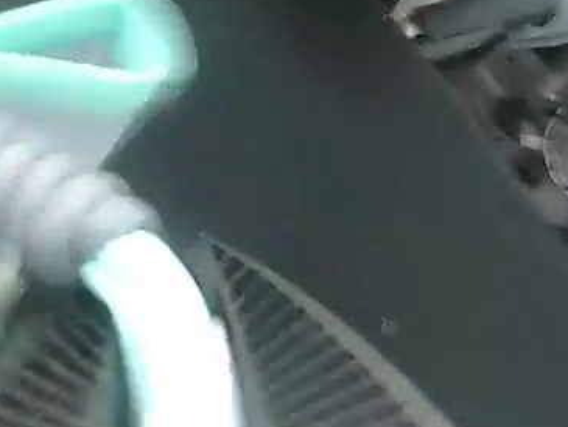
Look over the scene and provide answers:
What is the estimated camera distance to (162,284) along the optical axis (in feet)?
0.362

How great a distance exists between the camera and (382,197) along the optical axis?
465 mm

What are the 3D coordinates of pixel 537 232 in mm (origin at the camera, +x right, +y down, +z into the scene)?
(181, 13, 524)

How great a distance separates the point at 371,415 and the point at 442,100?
1.490 feet

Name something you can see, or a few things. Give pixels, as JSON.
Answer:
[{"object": "grey ribbed cord", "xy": [27, 195]}]

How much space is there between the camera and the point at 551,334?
499 mm

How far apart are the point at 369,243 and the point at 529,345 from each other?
0.132 metres

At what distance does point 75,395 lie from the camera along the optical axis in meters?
0.093

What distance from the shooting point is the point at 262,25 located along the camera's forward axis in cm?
46.0

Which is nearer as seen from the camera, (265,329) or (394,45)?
(265,329)

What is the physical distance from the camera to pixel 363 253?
1.455 ft

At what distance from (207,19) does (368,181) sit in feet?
0.482

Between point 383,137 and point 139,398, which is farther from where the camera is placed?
point 383,137

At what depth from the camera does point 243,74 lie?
1.445 feet

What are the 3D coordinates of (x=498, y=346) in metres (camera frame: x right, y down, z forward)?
(0.136, 0.084, 0.473)

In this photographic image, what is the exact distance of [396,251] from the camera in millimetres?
456

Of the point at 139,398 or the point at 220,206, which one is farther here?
the point at 220,206

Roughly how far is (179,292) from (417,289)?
0.361 meters
